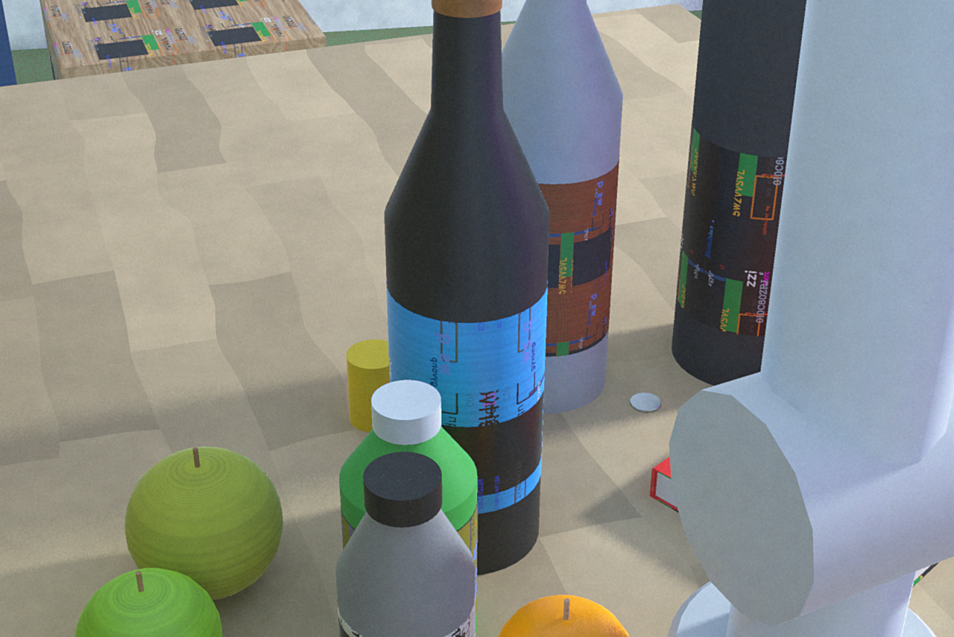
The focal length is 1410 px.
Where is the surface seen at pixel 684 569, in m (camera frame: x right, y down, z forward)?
(0.105, 0.127, 0.716)

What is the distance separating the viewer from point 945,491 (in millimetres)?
528

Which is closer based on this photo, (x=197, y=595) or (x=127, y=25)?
(x=197, y=595)

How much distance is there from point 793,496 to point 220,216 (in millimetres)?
630

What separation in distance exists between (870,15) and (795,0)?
30.0 centimetres

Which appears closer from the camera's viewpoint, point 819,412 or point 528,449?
point 819,412

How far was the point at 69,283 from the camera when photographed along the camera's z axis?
37.77 inches

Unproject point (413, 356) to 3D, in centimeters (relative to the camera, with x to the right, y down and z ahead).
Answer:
(-3.0, 1.8, 65.3)

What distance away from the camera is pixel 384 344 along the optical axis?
812mm

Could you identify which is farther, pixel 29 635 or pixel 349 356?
pixel 349 356

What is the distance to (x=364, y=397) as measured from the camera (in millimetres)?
803

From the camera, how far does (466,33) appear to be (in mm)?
586

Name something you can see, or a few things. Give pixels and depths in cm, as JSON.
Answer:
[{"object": "bottle", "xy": [474, 277], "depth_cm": 62.1}]

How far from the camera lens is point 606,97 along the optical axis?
0.744 metres

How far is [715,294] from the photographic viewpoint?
2.710 feet

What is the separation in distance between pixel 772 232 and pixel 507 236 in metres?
0.234

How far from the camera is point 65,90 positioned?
1245 mm

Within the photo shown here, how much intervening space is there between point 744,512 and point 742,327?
0.983 feet
